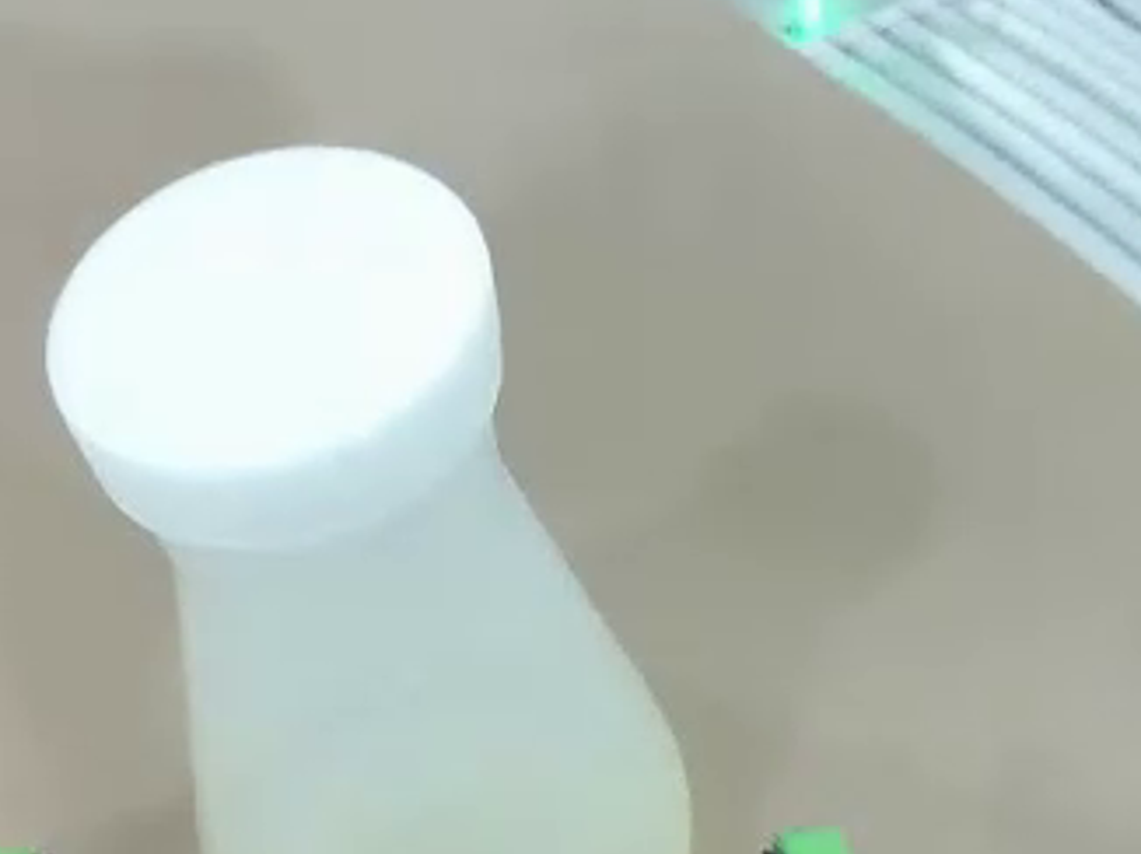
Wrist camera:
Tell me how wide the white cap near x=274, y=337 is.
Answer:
About 47 mm
